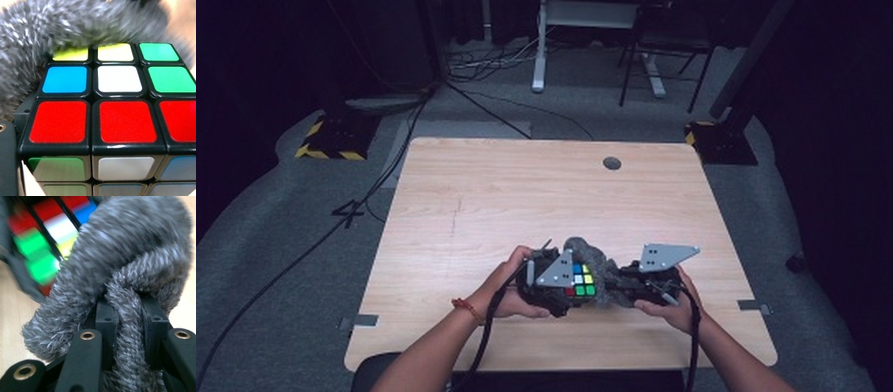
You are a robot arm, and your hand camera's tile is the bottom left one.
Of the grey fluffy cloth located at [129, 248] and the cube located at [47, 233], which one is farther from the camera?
the cube
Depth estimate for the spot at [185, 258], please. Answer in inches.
3.3 in
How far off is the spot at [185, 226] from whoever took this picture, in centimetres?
8.3 cm
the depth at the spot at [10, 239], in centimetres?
11.6 cm
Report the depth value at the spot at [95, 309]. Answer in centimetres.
9.1 cm
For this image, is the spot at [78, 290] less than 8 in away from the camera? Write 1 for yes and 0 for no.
1
